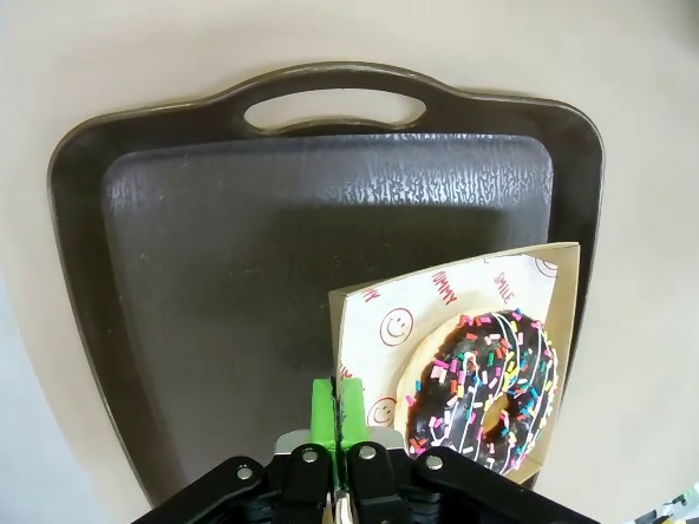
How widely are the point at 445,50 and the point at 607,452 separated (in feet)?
1.230

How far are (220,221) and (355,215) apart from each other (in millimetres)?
70

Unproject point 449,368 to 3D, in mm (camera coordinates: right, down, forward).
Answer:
(39, 42, 163)

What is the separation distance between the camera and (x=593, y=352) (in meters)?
0.279

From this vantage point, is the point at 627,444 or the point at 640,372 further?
the point at 627,444

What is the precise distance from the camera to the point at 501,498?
0.079 metres

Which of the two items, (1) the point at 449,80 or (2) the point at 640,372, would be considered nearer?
(1) the point at 449,80

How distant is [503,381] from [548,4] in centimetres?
20.8

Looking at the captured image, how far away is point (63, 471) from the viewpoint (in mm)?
259

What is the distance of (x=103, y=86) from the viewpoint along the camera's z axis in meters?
0.184

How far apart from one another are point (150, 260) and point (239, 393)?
3.76 inches

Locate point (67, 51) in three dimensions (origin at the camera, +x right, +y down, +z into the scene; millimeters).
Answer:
(-151, -113, 173)

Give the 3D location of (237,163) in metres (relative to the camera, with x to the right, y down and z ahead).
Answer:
(-0.055, -0.049, 0.204)

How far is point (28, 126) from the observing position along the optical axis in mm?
183

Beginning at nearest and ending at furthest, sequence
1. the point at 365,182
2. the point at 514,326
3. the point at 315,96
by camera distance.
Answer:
the point at 514,326 → the point at 315,96 → the point at 365,182

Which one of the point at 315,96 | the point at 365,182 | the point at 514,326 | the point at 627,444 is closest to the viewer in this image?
the point at 514,326

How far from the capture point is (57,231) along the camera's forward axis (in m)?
0.179

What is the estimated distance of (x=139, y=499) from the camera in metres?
0.274

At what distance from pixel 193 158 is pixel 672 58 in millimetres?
316

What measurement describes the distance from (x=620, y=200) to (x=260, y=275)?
0.758 ft

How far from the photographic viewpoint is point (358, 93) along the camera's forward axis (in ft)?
0.647

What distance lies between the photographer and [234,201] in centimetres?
21.0

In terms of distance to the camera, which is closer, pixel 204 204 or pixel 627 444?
pixel 204 204
